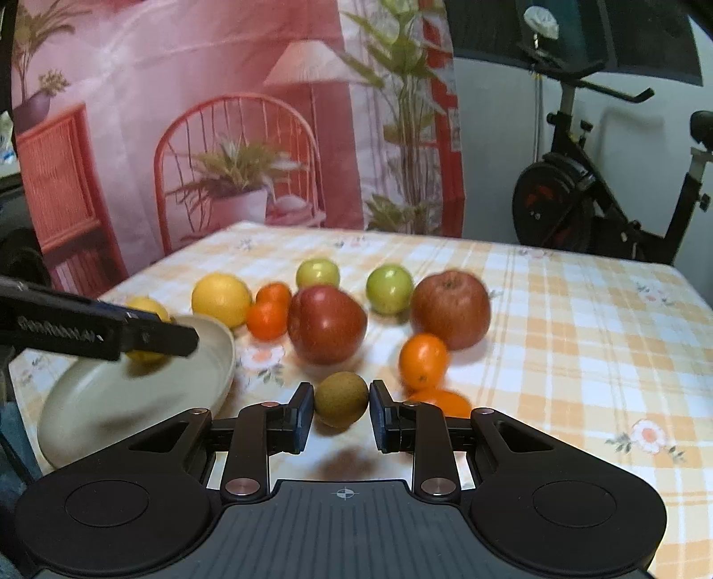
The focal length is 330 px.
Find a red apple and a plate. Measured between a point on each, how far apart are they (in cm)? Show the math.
Red apple: at (325, 322), depth ~ 23.2 cm
Plate: at (100, 403), depth ~ 23.1 cm
Gap across the image ~ 21.6 cm
Depth gap = 23.2 - 23.1 = 0.1 cm
Distance = sqrt(gap across the image**2 + depth gap**2) = sqrt(21.6**2 + 0.1**2) = 21.6 cm
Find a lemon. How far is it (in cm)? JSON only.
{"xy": [221, 296], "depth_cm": 30.0}
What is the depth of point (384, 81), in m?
0.75
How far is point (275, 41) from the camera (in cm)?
59.0
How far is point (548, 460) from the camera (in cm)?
5.8
